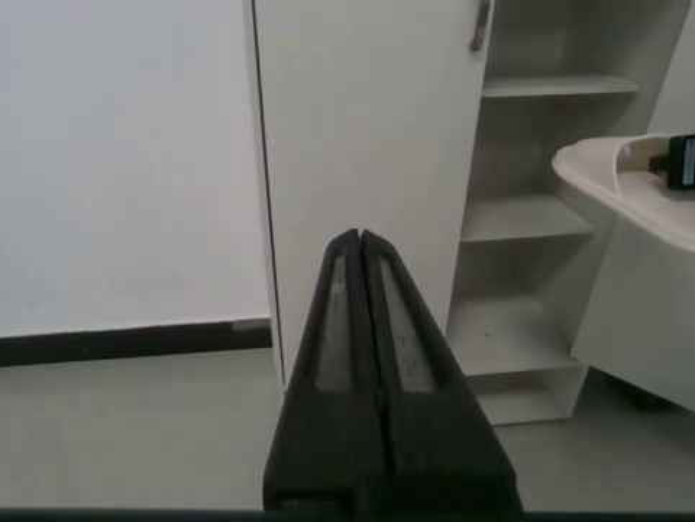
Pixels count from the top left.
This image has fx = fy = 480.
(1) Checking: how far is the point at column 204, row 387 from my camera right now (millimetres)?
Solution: 757 mm
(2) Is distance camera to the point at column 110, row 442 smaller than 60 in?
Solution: yes
